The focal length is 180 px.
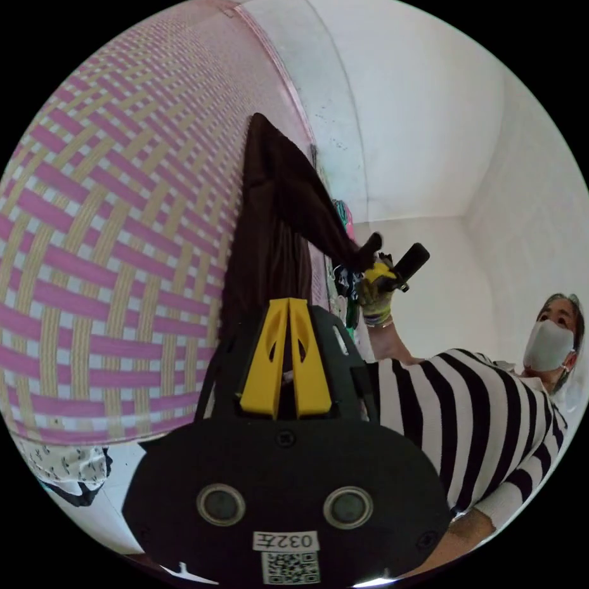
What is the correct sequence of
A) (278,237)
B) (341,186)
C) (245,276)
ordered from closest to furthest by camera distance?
(245,276) < (278,237) < (341,186)

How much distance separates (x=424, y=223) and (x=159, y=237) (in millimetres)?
3339

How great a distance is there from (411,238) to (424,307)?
3.603 feet

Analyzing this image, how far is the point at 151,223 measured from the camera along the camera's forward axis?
14.4cm

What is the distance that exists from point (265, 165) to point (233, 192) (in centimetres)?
13.6

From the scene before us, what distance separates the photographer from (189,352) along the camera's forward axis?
18.0 centimetres

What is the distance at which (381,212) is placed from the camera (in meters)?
2.432

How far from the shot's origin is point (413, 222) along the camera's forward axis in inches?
94.65

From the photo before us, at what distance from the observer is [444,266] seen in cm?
212.1

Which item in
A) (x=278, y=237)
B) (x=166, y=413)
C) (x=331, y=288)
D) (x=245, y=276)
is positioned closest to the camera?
(x=166, y=413)

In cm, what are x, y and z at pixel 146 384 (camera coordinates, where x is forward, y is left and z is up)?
(12.2, 14.3, -8.5)

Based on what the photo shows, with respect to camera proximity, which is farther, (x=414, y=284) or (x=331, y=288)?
(x=414, y=284)

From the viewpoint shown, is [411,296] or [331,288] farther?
[411,296]

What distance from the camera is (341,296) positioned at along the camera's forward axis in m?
1.258

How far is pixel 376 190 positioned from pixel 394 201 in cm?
35.8

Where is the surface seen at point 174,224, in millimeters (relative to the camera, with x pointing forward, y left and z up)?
(173, 140, 83)

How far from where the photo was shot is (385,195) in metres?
2.112

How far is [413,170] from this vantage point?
160.9 centimetres

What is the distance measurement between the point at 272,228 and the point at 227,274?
7.06 inches

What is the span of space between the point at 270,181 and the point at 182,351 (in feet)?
1.223

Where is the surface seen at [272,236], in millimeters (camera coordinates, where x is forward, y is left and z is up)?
(389, 48, 130)

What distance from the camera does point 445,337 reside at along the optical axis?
75.97 inches

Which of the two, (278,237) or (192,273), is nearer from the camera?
(192,273)
